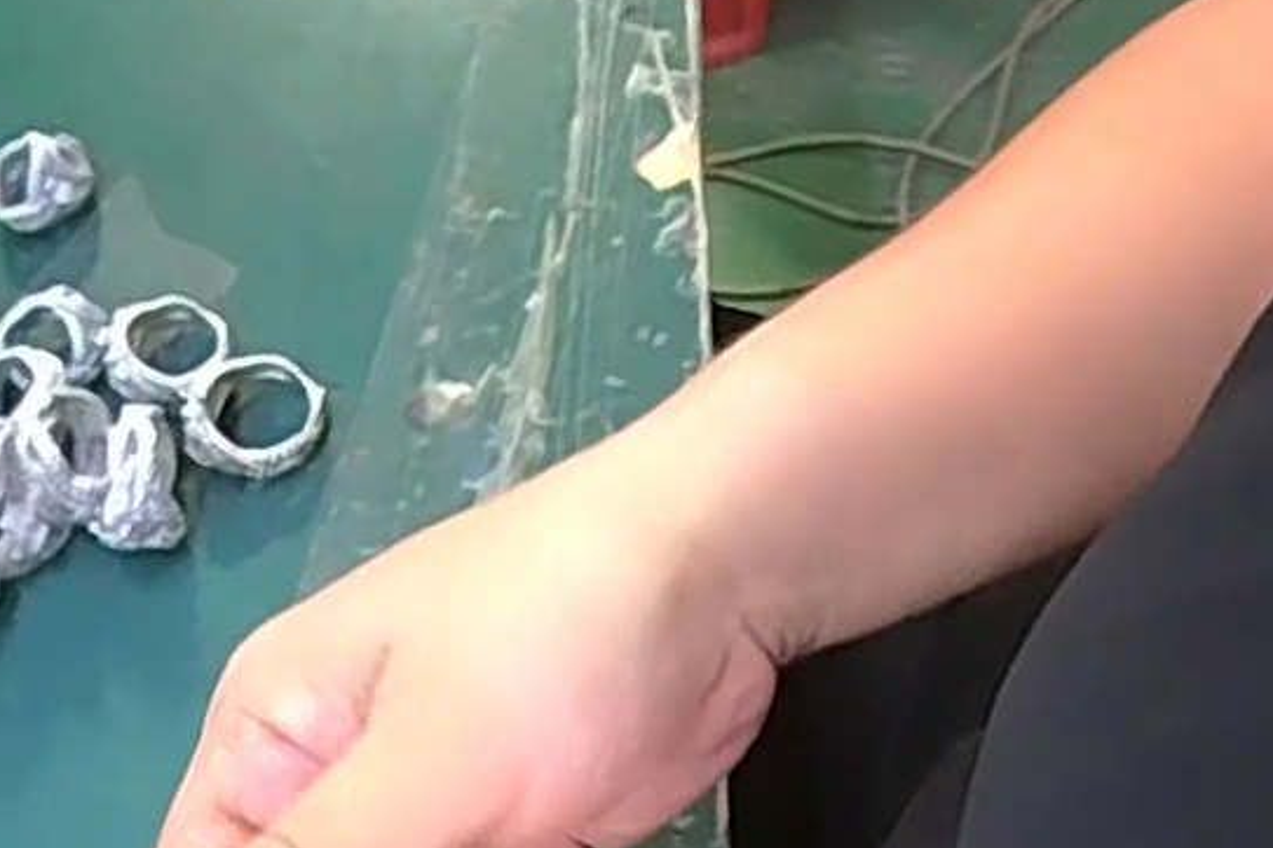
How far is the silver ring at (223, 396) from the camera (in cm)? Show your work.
Endpoints: (178, 417), (328, 417)
Real span ≈ 3.3 cm
Span in pixels = 328 - 178 = 150 px
Focal length ≈ 1520 px
Distance from the camera = focal length * real span / span in pixels = 1520 * 3.3 / 150 = 33.4 cm
